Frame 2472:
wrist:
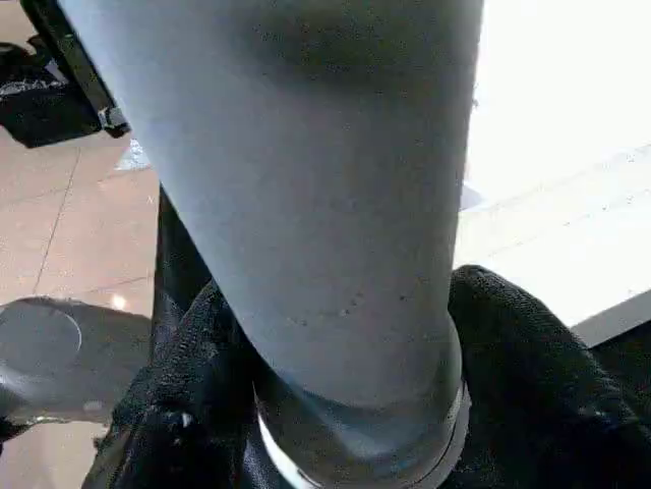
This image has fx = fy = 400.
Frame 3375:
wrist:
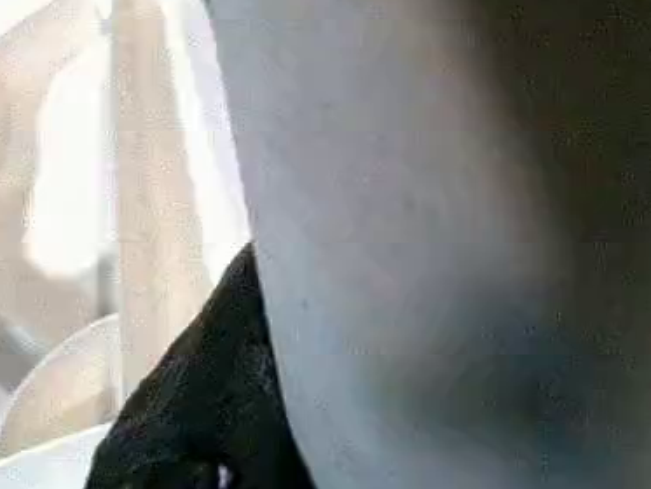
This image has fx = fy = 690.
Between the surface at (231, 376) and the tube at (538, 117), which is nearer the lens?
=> The tube at (538, 117)
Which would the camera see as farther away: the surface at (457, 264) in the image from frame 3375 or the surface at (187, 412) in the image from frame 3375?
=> The surface at (187, 412) in the image from frame 3375
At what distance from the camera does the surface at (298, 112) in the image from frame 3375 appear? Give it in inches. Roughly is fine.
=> 2 inches
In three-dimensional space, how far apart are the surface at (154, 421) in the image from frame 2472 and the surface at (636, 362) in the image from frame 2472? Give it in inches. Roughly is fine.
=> 8 inches
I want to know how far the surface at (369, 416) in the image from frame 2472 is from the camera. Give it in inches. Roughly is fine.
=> 3 inches
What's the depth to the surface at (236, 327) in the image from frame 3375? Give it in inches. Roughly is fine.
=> 3 inches
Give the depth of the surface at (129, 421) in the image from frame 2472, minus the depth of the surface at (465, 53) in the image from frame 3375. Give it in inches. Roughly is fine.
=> 1 inch
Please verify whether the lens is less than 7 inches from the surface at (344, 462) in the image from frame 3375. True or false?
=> True
